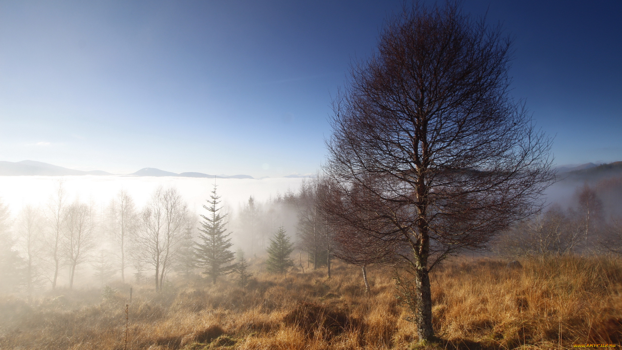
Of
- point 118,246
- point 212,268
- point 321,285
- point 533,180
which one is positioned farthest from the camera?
point 118,246

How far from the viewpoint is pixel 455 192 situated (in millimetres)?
3791

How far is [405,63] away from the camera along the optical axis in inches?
153

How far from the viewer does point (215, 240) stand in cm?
1784

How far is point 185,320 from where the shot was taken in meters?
6.98

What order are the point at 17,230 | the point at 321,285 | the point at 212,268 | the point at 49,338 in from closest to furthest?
1. the point at 49,338
2. the point at 321,285
3. the point at 212,268
4. the point at 17,230

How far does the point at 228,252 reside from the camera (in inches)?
712

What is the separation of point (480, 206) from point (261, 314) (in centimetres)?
721

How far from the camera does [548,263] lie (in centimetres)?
627

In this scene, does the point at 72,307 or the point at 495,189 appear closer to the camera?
the point at 495,189

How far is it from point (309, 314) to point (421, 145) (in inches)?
206

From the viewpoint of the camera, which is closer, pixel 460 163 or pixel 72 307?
pixel 460 163

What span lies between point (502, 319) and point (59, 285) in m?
41.6

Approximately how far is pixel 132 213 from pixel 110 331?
28.6m

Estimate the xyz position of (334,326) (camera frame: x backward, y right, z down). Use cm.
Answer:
(-523, 62, 394)

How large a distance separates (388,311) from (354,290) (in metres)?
4.92

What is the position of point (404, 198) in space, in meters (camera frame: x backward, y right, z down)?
(-4.13, 1.92, 0.48)

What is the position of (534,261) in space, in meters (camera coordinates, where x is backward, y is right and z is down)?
(-6.94, 7.73, 2.97)

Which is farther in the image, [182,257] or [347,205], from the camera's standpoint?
[182,257]

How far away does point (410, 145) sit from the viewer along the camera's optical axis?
13.6 ft

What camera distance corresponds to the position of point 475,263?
12.8 meters

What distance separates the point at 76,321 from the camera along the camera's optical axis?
31.8 ft

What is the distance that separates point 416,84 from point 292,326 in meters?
6.01
